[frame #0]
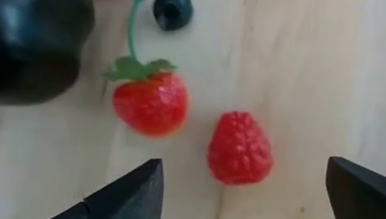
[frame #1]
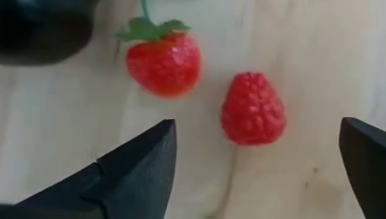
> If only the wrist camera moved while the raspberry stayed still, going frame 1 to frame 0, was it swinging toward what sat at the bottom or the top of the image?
the top
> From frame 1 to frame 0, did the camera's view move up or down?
up
